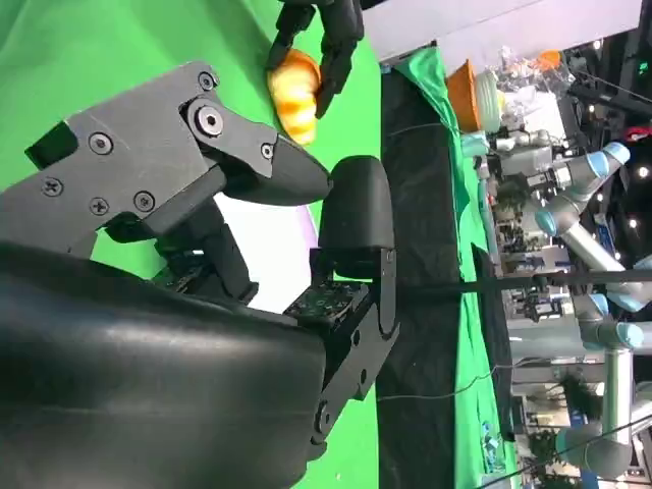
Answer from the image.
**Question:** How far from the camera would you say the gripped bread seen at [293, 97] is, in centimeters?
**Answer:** 41.3 centimeters.

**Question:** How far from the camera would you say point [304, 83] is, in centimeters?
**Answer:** 41.5 centimeters.

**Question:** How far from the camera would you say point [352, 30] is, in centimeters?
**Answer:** 37.4 centimeters.

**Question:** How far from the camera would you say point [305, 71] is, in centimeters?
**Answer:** 41.5 centimeters.

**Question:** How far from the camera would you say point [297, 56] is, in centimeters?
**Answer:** 41.5 centimeters.

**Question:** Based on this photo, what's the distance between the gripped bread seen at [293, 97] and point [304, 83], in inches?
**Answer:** 0.8 inches.

